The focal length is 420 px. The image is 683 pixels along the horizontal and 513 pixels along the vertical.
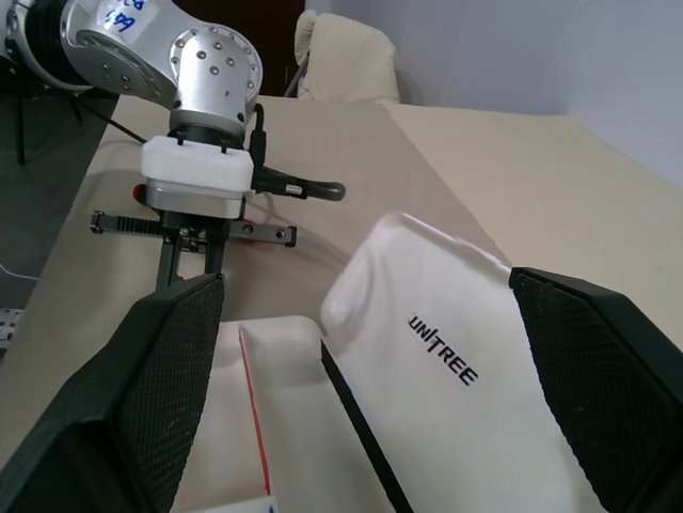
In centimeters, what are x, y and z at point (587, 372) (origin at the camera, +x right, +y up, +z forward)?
(4.5, -2.1, 7.3)

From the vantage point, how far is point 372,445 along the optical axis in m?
0.216

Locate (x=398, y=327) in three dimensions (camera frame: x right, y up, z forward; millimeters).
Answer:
(35, -39, 225)

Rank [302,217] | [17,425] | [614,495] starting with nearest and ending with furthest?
[614,495] → [17,425] → [302,217]

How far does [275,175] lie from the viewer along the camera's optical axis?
25.7 cm

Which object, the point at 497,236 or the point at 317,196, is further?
the point at 497,236

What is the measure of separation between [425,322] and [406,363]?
2.4cm

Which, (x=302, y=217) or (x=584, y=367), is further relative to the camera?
(x=302, y=217)

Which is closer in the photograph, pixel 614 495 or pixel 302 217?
pixel 614 495

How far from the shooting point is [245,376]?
24.2 centimetres

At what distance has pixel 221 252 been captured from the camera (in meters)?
0.259

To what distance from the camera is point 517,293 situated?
0.102 metres

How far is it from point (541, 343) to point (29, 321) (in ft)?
0.937

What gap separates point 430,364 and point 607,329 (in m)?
0.141

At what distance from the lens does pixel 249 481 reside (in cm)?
19.5

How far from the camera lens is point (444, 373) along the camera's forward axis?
0.641ft

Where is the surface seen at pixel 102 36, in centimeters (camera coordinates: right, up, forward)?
(-13.4, 12.6, 24.1)

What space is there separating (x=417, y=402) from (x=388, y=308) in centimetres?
5.3

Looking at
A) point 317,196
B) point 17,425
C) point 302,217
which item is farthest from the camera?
point 302,217

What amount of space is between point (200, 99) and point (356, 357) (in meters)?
0.177

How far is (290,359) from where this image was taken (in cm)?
25.4

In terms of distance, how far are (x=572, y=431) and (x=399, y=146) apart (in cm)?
51.5

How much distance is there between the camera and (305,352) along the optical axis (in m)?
0.260
